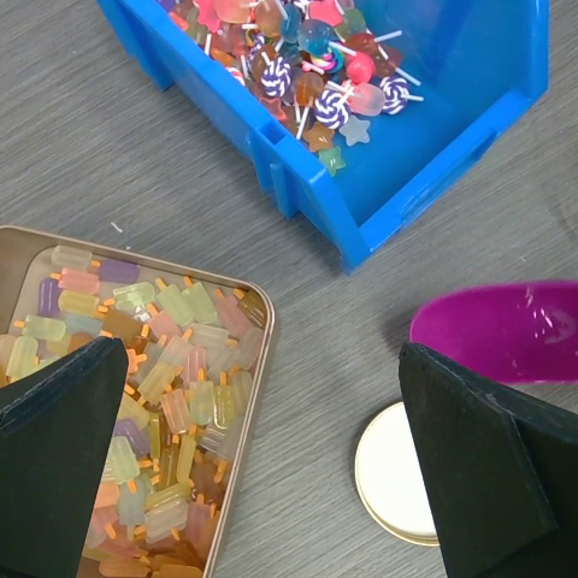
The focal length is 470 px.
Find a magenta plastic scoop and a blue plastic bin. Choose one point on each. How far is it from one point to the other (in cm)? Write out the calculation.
Magenta plastic scoop: at (536, 331), depth: about 27.5 cm
Blue plastic bin: at (477, 53), depth: about 27.1 cm
Offset across the image: about 16.6 cm
Depth offset = 27.5 - 27.1 = 0.4 cm
Distance = sqrt(offset across the image^2 + depth offset^2) = sqrt(16.6^2 + 0.4^2) = 16.6 cm
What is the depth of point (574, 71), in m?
0.323
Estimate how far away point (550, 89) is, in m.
0.322
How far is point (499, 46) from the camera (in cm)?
25.5
